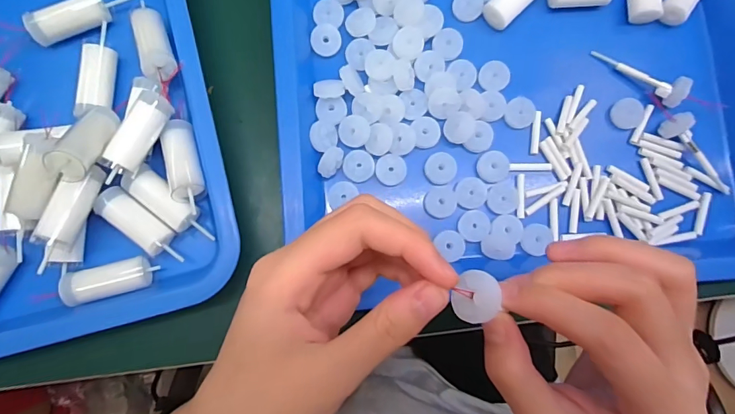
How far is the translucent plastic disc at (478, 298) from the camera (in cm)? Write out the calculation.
Edge pixels: (476, 269), (476, 324)
True span ~ 2.2 cm
Span in the image = 324 - 269 = 55 px
Focal length ~ 430 px
Distance = focal length * true span / span in the image = 430 * 2.2 / 55 = 17.2 cm
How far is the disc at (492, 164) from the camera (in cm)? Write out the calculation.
Edge pixels: (475, 167), (509, 167)
True span ~ 2.3 cm
Span in the image = 509 - 475 = 34 px
Distance = focal length * true span / span in the image = 430 * 2.3 / 34 = 29.1 cm
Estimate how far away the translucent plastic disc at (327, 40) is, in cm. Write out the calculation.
Edge pixels: (325, 23), (325, 57)
True span ~ 2.3 cm
Span in the image = 57 - 23 = 34 px
Distance = focal length * true span / span in the image = 430 * 2.3 / 34 = 29.1 cm
